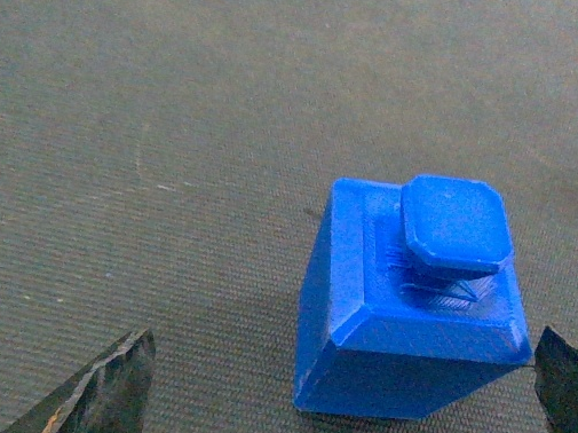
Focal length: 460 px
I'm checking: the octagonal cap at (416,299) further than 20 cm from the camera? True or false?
False
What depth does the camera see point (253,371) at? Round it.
16 cm
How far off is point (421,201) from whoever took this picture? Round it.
10 cm
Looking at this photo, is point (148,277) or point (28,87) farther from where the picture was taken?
Point (28,87)
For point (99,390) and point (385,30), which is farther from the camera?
Point (385,30)
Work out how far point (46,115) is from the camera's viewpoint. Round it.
22 cm
